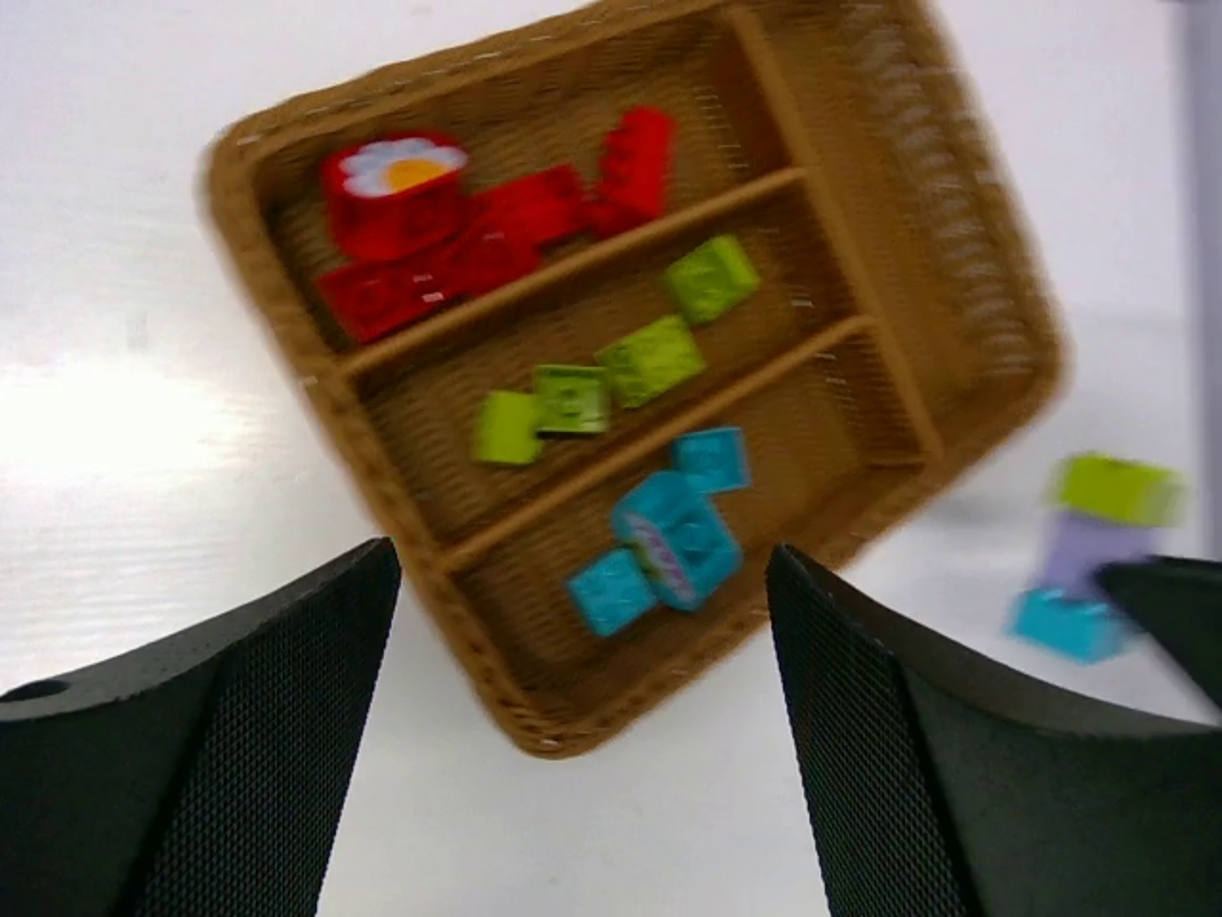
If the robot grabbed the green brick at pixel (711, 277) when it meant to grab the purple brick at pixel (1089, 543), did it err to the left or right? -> left
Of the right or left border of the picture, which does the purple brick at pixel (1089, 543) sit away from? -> left
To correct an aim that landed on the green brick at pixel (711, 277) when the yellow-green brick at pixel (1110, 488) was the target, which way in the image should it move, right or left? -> right
